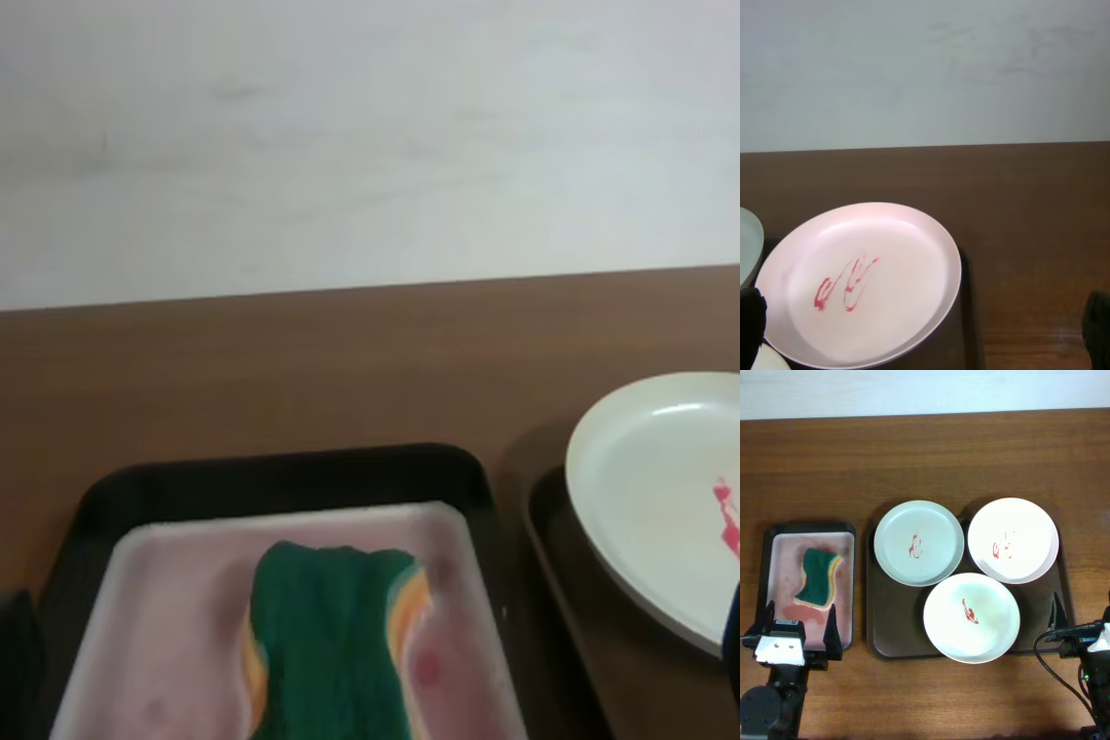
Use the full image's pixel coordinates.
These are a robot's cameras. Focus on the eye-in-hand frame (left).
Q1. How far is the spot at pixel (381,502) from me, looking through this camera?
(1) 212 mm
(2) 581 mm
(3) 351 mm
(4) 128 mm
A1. 3

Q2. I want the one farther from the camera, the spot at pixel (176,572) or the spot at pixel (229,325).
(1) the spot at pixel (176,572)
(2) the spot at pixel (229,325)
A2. 2

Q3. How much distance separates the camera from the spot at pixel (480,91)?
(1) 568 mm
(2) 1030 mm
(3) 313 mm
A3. 1

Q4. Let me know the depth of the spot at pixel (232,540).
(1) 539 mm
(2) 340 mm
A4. 2

